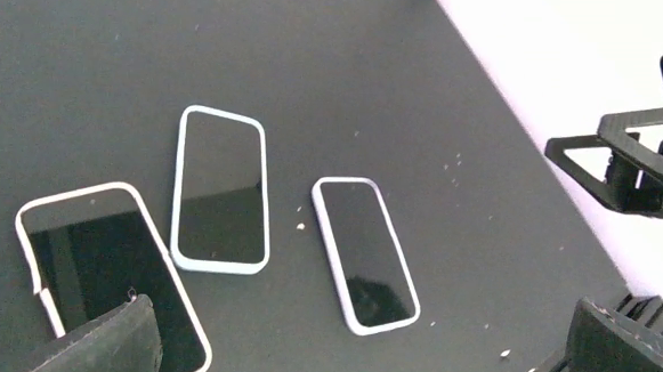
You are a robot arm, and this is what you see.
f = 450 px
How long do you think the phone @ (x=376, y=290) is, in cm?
15.7 centimetres.
